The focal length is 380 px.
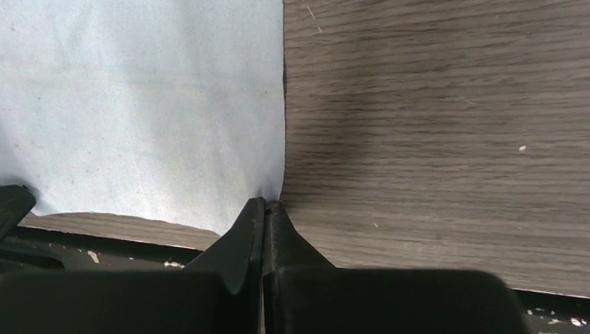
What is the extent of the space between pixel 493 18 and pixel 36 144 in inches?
7.33

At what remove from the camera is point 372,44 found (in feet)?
0.346

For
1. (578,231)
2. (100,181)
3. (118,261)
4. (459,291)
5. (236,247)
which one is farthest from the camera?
(118,261)

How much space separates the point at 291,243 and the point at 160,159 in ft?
0.265

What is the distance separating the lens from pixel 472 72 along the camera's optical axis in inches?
4.03

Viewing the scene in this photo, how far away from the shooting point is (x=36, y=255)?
0.747 feet

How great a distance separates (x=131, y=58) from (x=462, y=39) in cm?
10.6

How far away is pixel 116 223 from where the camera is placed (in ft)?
0.618

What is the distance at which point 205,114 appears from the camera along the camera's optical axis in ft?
0.441

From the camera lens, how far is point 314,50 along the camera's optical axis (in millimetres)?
111

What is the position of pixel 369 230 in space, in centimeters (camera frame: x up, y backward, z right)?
(-2.4, -14.2, 2.7)

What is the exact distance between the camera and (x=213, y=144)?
0.464ft

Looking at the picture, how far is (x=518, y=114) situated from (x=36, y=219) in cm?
24.1

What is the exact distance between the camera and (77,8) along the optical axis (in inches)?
4.91

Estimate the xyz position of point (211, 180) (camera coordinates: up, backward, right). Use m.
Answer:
(-0.006, -0.152, -0.035)

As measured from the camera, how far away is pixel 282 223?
0.383 feet

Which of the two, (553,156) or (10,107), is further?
(10,107)

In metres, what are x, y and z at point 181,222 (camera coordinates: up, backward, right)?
(-0.026, -0.172, -0.053)

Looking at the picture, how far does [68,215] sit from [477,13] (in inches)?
8.17

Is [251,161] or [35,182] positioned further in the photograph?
[35,182]

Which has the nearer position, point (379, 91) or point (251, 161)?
point (379, 91)

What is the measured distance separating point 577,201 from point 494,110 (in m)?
0.038

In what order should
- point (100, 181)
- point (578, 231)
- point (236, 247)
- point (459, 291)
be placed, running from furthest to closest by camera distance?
point (100, 181) → point (578, 231) → point (236, 247) → point (459, 291)
